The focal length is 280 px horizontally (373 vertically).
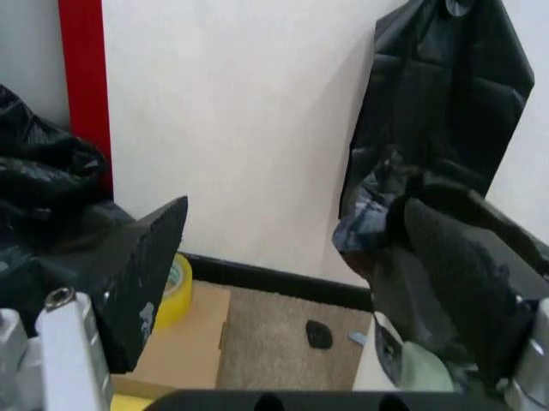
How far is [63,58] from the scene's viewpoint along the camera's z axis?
0.694 meters

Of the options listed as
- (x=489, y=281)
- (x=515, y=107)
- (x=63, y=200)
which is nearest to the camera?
(x=489, y=281)

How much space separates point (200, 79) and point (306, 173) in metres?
0.254

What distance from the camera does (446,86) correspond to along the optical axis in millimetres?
494

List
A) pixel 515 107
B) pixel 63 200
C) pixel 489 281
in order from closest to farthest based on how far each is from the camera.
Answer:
pixel 489 281, pixel 515 107, pixel 63 200

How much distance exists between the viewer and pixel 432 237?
4.09 inches

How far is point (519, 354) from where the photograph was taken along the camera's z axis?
7.3cm

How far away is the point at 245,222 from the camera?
627 millimetres

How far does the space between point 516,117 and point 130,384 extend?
706mm

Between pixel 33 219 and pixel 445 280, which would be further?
pixel 33 219

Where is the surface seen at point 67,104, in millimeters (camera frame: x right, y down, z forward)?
(-558, -210, 734)

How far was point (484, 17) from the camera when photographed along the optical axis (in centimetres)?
45.3

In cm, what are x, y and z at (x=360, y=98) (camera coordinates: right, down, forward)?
(16.9, -16.2, 53.9)

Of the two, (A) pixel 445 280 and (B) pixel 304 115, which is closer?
(A) pixel 445 280

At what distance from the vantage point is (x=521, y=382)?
0.071 m

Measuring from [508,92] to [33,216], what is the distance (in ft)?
2.931

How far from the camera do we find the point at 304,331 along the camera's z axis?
629mm

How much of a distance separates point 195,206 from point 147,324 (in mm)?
541

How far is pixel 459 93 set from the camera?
493 mm

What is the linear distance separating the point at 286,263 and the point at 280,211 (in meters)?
0.107

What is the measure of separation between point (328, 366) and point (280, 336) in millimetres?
109

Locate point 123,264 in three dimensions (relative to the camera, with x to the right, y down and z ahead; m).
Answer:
(-0.043, 0.012, 0.078)

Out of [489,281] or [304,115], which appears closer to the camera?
[489,281]
